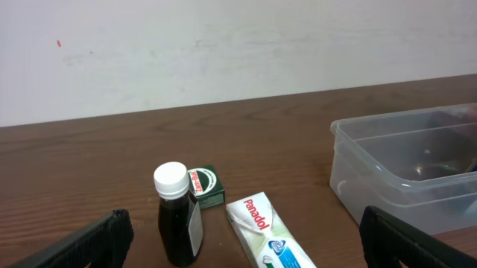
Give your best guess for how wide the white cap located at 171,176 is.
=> Approximately 2.8 cm.
